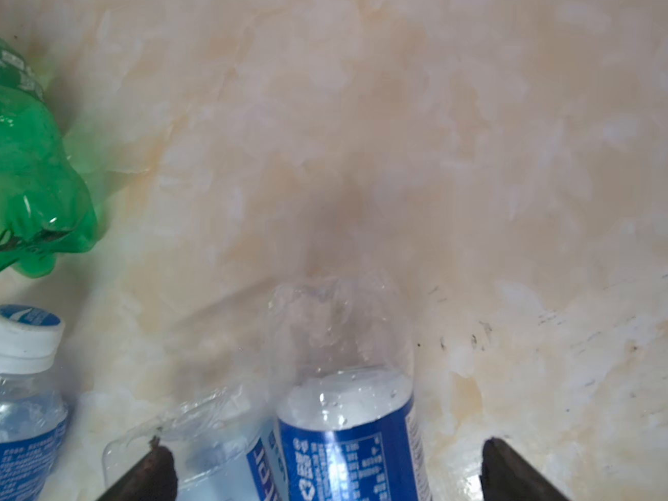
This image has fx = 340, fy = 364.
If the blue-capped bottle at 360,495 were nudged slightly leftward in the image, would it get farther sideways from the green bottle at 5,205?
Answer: no
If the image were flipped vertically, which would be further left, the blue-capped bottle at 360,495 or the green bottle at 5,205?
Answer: the green bottle
